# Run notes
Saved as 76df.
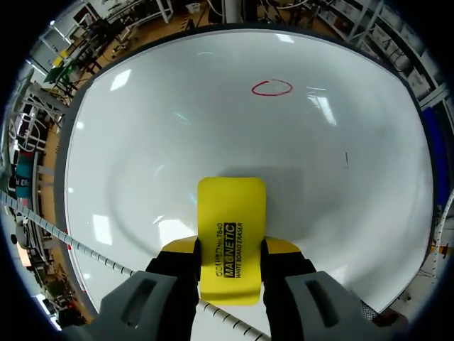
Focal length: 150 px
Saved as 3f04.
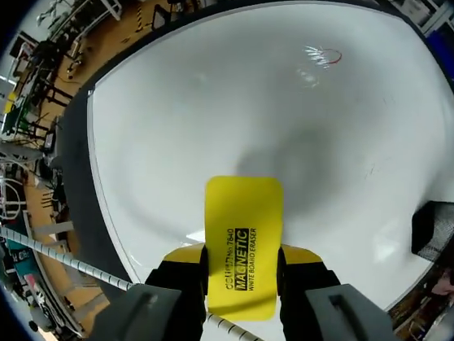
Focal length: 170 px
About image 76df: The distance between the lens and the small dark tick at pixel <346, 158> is 12.6cm.
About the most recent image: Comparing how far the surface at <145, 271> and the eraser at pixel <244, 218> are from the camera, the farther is the surface at <145, 271>.
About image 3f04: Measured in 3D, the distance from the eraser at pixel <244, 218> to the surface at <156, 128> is 15.5cm.
